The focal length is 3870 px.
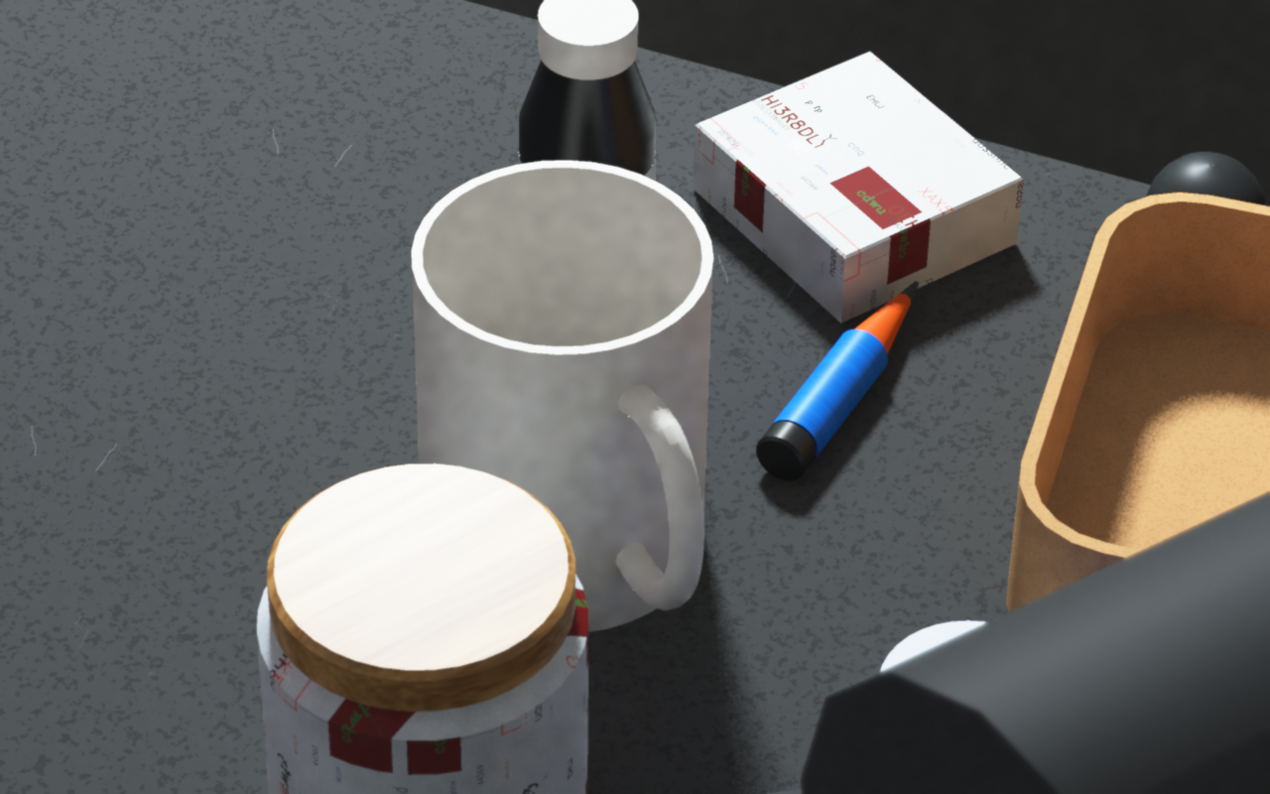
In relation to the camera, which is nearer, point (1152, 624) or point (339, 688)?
point (1152, 624)

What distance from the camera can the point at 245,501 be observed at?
3.908ft

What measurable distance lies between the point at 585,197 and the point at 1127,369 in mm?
202

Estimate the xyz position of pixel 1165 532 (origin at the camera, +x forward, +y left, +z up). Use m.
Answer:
(1.182, -0.162, -0.041)

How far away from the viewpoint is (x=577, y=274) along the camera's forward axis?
1.166 metres

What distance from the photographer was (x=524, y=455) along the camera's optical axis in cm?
110.4

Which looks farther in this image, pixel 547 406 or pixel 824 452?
pixel 824 452

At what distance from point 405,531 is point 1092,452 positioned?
0.944 feet

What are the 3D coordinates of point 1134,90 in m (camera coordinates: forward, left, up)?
(1.698, -0.219, 0.134)

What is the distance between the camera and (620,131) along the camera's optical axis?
117.3 cm

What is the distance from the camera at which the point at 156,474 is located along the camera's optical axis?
1.200m

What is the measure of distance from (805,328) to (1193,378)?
12.6cm

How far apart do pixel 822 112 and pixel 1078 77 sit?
0.436 meters

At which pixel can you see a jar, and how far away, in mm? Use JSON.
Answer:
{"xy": [424, 641], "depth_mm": 976}

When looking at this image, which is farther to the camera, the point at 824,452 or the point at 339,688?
the point at 824,452

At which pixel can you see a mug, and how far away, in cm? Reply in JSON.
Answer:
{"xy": [574, 403], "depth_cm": 108.9}

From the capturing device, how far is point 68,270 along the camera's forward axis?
127.2 centimetres

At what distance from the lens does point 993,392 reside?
4.047 ft

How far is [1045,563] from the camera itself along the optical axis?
1125 mm
